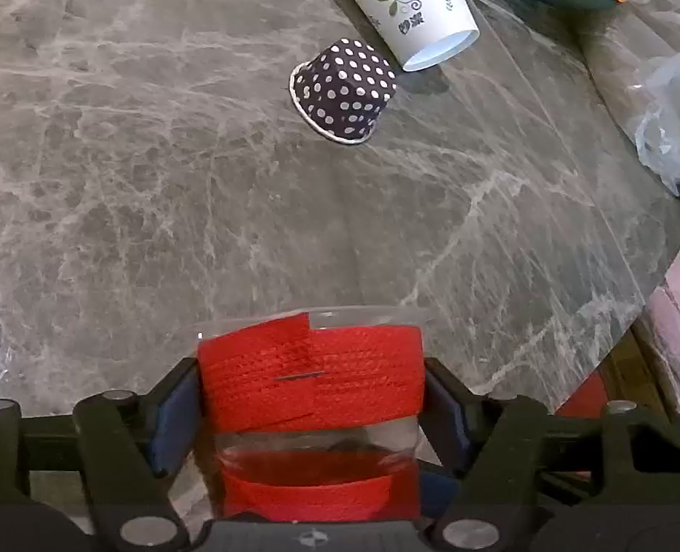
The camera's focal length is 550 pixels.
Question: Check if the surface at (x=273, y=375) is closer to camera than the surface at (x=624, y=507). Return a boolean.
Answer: false

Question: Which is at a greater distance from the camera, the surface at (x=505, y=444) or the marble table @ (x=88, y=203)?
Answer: the marble table @ (x=88, y=203)

